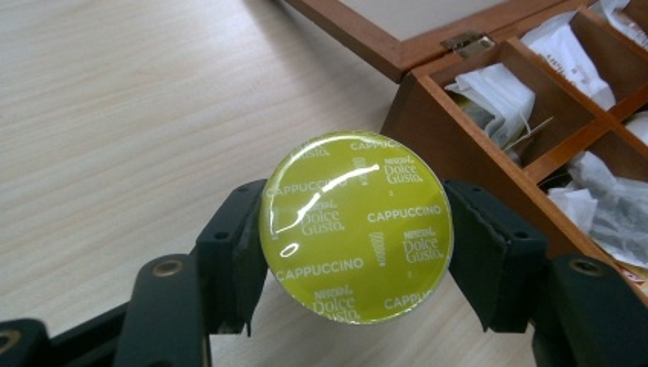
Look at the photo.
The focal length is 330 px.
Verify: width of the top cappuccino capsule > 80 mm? no
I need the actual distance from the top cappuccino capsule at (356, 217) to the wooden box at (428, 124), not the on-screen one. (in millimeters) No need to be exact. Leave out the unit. 85
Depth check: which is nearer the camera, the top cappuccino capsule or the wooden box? top cappuccino capsule
